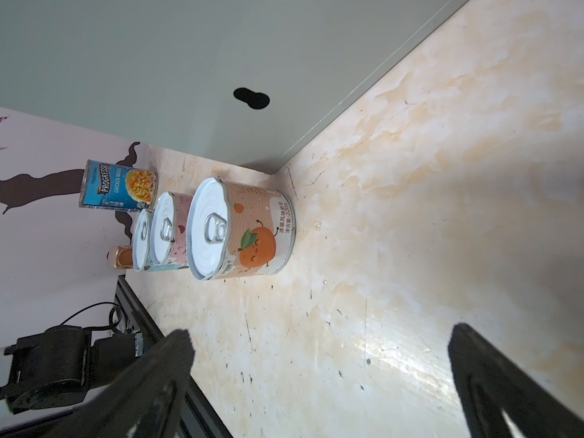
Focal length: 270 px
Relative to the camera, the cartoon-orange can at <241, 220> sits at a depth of 0.19 metres.
